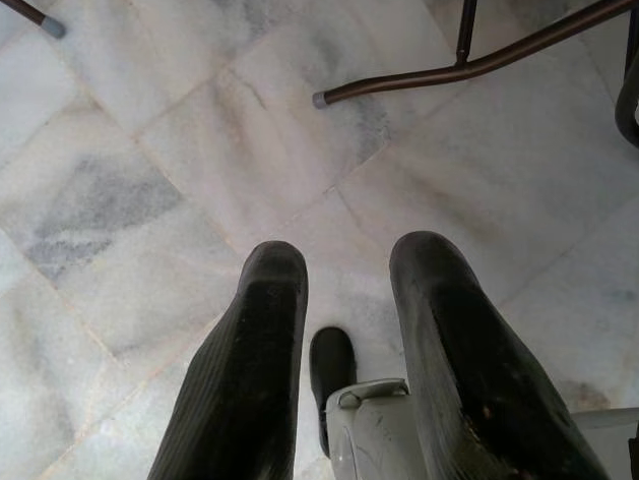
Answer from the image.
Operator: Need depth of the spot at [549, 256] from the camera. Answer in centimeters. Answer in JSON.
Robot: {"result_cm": 67.9}
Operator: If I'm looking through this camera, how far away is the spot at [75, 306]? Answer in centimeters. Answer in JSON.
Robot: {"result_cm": 65.4}
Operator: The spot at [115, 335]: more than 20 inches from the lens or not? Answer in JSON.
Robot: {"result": true}
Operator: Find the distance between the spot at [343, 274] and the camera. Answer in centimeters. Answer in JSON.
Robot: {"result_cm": 66.7}
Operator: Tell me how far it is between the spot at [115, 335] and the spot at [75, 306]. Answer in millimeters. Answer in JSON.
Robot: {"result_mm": 79}
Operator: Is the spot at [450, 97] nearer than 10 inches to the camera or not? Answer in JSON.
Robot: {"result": false}
